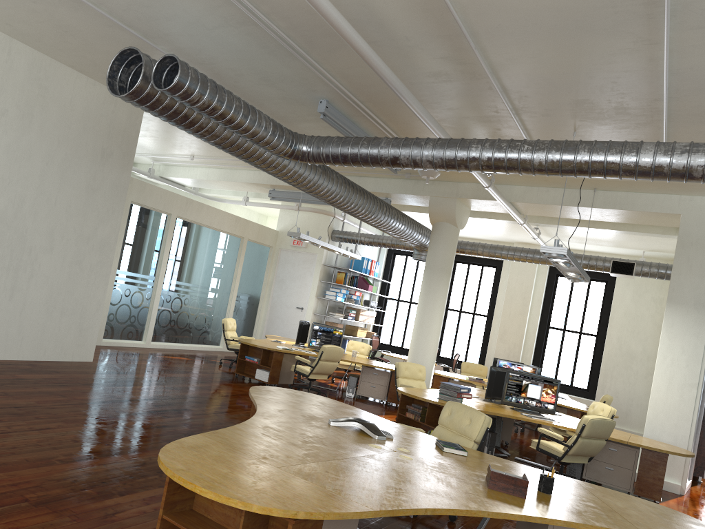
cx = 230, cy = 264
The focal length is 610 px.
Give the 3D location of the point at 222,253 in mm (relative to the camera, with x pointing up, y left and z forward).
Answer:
(288, 215, 15465)

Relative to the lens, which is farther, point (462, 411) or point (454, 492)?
point (462, 411)

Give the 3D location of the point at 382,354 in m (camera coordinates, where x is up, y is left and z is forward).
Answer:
(-2.54, -4.29, 17.23)

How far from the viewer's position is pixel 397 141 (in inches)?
267

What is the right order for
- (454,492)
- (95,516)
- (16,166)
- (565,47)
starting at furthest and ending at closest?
(16,166), (565,47), (95,516), (454,492)

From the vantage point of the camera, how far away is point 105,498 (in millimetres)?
4468

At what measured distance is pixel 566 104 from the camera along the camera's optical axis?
6859 millimetres

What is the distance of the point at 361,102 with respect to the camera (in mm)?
8117

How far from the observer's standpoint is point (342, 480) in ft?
11.4

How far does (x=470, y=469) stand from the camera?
442cm

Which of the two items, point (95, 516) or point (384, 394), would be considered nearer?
point (95, 516)

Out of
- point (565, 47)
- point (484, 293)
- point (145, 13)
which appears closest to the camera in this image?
point (565, 47)

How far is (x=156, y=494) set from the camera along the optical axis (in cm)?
476

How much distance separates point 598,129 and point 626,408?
35.3 feet

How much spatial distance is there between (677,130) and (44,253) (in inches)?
328

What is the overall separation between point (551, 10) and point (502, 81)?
1595 mm

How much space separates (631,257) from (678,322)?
7.26 metres

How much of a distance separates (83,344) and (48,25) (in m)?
4.97

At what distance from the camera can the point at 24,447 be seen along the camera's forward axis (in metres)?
5.24

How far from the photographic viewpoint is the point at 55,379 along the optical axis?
27.1 feet

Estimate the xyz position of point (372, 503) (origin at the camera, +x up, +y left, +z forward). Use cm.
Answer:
(-124, -73, 316)

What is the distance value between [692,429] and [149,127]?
33.5 feet

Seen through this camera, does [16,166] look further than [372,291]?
No
